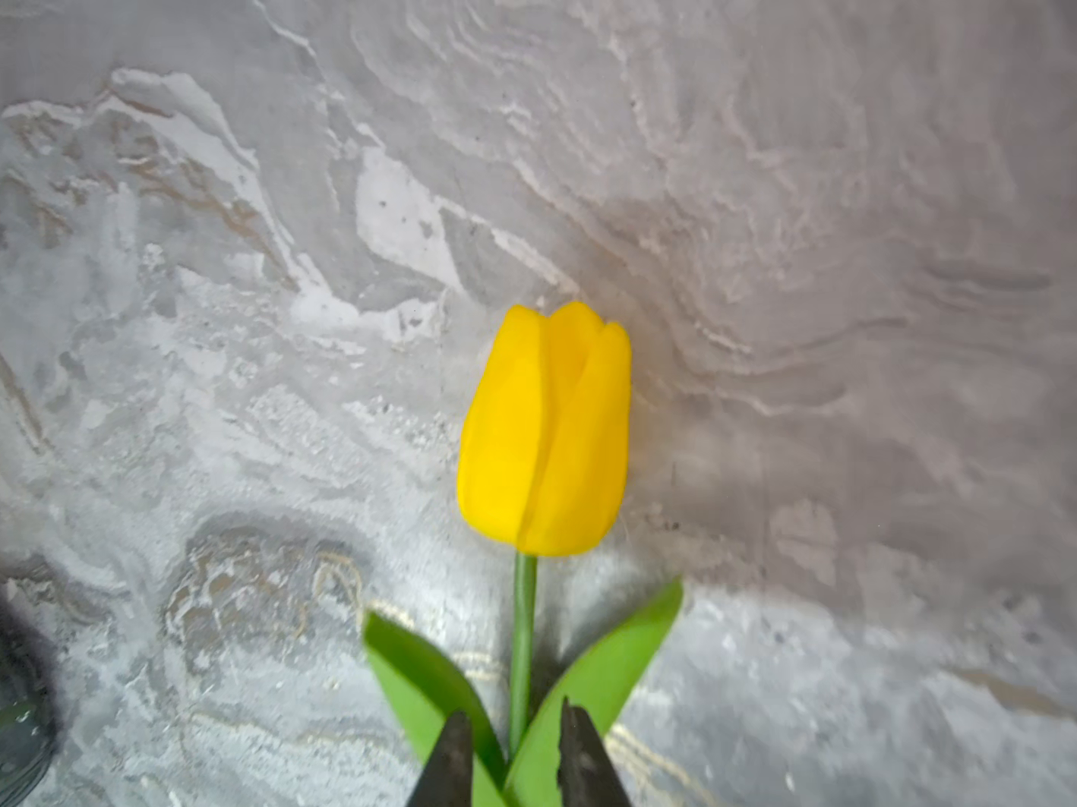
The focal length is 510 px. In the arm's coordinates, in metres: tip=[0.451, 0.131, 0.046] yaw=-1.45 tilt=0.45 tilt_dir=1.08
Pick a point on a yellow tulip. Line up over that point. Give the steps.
Yellow tulip: pixel (543, 441)
Spot straight below the gripper: (559, 672)
Offset right in the image ≈ 0.001 m
Offset up in the image ≈ 0.053 m
Image right, in the arm's axes = (cos(yaw), sin(yaw)) = (cos(-1.45), sin(-1.45)) = (0.121, -0.993)
Image up, in the arm's axes = (-sin(yaw), cos(yaw)) = (0.993, 0.121)
Move = offset right * image right + offset up * image up = 0.001 * (0.121, -0.993) + 0.053 * (0.993, 0.121) = (0.053, 0.005) m
New position = tip + move = (0.451, 0.131) + (0.053, 0.005) = (0.504, 0.136) m
Length of the move = sqrt(0.053^2 + 0.005^2) = 0.053 m
Already lined up (within 0.02 m)? 0.053 >= 0.02, so no
